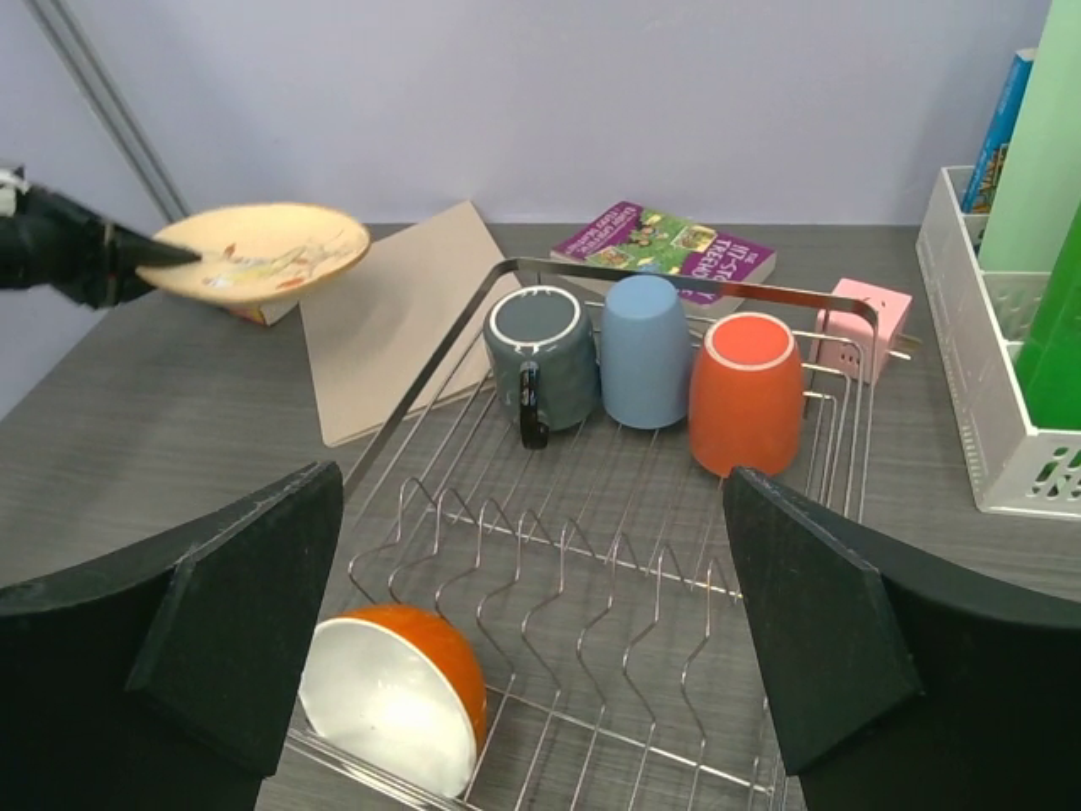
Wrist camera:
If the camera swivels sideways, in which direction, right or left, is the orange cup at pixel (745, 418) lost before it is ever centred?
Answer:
left
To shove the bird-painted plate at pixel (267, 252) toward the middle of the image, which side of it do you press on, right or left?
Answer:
left
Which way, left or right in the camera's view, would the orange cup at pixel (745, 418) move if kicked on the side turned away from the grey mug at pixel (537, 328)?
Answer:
left
